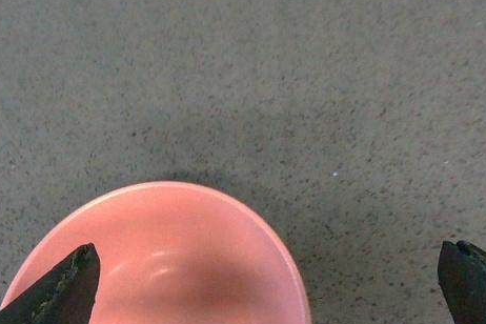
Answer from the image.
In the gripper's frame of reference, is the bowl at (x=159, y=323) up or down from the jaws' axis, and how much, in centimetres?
Down by 12.7 centimeters

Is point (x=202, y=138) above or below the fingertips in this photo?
Above

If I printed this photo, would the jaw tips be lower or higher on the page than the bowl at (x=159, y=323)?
Higher

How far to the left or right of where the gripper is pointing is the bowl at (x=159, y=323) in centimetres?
Left by 4.3 centimeters

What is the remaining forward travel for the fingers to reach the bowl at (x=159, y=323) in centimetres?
8.0 centimeters

